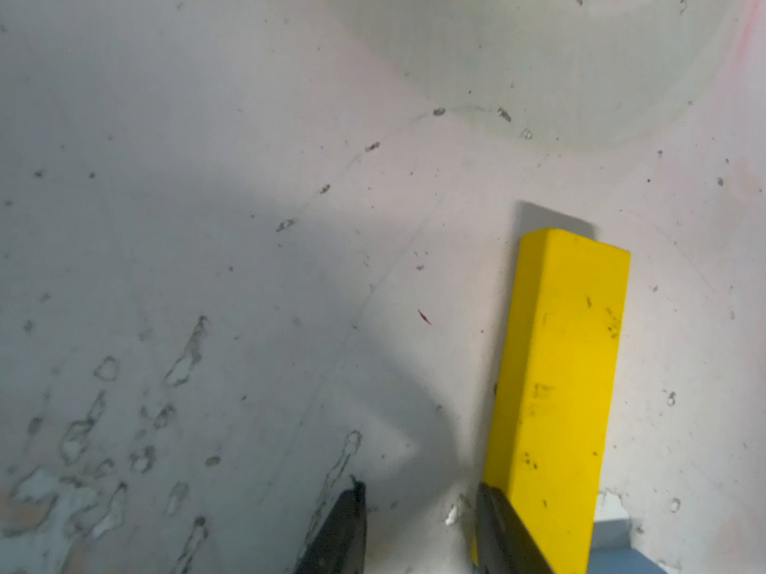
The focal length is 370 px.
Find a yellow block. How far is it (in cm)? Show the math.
Position in the image: (570, 279)
Edges: (495, 400), (608, 415)
Span in pixels = sqrt((608 - 495)^2 + (415 - 400)^2) = 114 px
True span ≈ 3.2 cm
Depth = focal length * true span / span in pixels = 370 * 3.2 / 114 = 10.4 cm
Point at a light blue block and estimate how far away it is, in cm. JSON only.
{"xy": [621, 569], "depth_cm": 11.2}
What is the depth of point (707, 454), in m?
0.134
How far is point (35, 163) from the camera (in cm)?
7.8
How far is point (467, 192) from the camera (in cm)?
10.6
